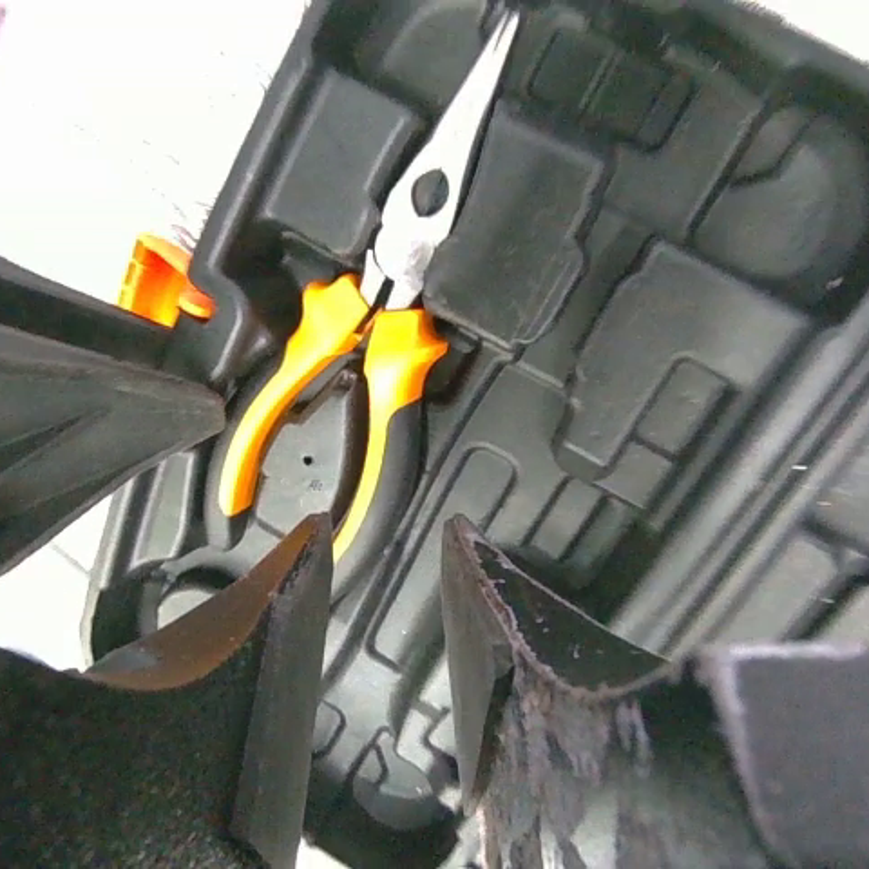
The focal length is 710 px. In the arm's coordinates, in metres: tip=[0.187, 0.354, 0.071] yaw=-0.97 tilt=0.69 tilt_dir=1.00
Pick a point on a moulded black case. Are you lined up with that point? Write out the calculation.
Moulded black case: at (678, 294)
Where the gripper would land if lowered vertically: (441, 469)
Error right in the picture ≈ 0.056 m
Error up in the picture ≈ 0.048 m
Picture right, in the arm's axes = (cos(yaw), sin(yaw)) = (cos(-0.97), sin(-0.97)) = (0.565, -0.825)
Picture up, in the arm's axes = (-sin(yaw), cos(yaw)) = (0.825, 0.565)
Move = error right * picture right + error up * picture up = 0.056 * (0.565, -0.825) + 0.048 * (0.825, 0.565) = (0.071, -0.019) m
Goal = tip + move = (0.187, 0.354) + (0.071, -0.019) = (0.258, 0.335) m
Distance to move = sqrt(0.071^2 + (-0.019)^2) = 0.073 m
Lined up (within 0.02 m)? 0.073 >= 0.02, so no
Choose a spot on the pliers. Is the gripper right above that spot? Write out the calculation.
Pliers: at (348, 308)
Where the gripper would land if lowered vertically: (441, 469)
Error right in the picture ≈ -0.024 m
Error up in the picture ≈ 0.043 m
Picture right, in the arm's axes = (cos(yaw), sin(yaw)) = (cos(-0.97), sin(-0.97)) = (0.565, -0.825)
Picture up, in the arm's axes = (-sin(yaw), cos(yaw)) = (0.825, 0.565)
Move = error right * picture right + error up * picture up = -0.024 * (0.565, -0.825) + 0.043 * (0.825, 0.565) = (0.022, 0.044) m
Goal = tip + move = (0.187, 0.354) + (0.022, 0.044) = (0.209, 0.398) m
Distance to move = sqrt(0.022^2 + 0.044^2) = 0.049 m
Lined up (within 0.02 m)? 0.049 >= 0.02, so no
